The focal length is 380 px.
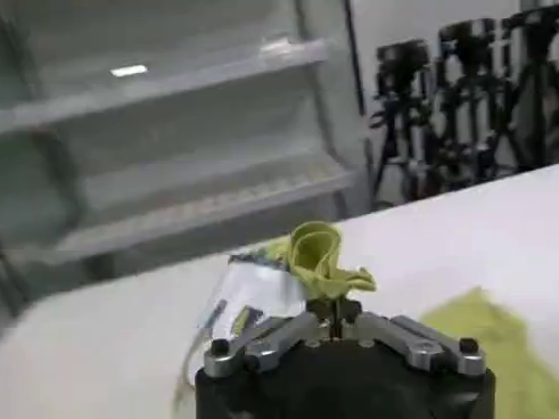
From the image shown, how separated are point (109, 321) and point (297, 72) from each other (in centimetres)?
107.9

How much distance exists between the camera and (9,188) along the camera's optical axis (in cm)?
110.1

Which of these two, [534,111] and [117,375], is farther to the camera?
[534,111]

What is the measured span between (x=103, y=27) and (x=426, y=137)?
109.6 centimetres

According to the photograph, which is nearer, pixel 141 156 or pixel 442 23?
pixel 141 156

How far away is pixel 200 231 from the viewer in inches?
57.71

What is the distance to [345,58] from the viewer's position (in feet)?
3.116

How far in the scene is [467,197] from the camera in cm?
62.1

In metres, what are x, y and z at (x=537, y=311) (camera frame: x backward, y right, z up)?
(-0.345, 0.253, -0.100)

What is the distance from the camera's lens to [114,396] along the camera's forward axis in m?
0.386

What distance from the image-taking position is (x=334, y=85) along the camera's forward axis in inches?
43.87

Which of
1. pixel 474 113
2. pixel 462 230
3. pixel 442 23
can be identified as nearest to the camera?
pixel 462 230

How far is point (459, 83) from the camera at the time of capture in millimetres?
1273

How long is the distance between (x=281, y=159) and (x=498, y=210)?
3.111ft

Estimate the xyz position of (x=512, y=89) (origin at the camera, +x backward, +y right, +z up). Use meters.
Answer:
(-1.364, 0.892, 0.459)

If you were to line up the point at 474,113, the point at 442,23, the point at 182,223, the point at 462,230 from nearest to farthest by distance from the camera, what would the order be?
1. the point at 462,230
2. the point at 182,223
3. the point at 474,113
4. the point at 442,23

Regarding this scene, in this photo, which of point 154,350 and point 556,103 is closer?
point 154,350

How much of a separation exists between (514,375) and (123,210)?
1.248 m

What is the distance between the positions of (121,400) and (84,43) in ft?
4.101

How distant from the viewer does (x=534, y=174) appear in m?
0.646

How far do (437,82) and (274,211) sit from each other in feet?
2.416

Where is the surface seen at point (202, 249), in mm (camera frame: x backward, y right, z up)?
(-1481, -295, -157)

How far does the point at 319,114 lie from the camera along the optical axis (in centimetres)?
138.8
